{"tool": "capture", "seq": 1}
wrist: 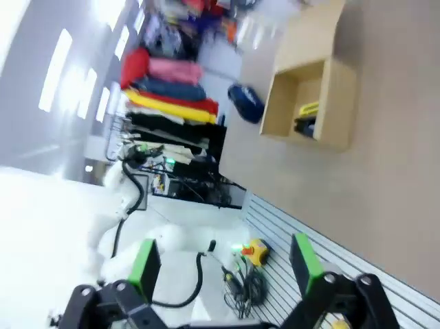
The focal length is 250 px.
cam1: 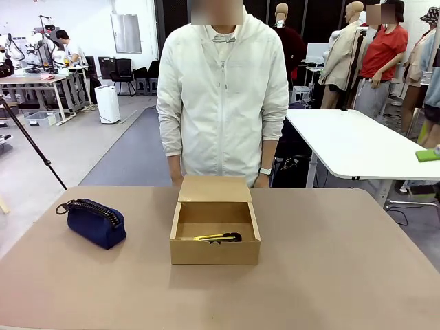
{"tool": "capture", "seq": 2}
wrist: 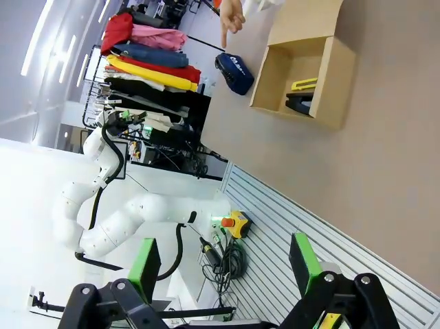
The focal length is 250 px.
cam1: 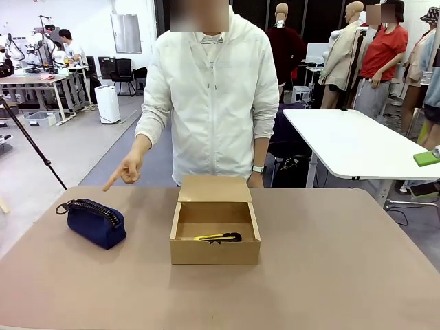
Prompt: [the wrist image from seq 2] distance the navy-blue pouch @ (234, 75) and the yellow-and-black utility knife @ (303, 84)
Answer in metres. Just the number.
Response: 0.278

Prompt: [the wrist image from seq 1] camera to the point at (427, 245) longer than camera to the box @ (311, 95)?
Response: No

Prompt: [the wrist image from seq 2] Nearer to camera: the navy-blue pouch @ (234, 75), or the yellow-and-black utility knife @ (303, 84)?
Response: yellow-and-black utility knife

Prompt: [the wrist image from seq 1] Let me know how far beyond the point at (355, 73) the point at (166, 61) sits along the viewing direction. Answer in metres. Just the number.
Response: 1.543

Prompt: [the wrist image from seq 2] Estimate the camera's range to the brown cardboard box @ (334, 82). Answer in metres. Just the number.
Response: 0.441

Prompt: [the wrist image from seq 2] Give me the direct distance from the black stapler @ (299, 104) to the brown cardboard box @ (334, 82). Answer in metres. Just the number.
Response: 0.134

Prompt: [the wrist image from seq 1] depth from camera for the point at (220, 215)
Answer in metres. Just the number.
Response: 1.365

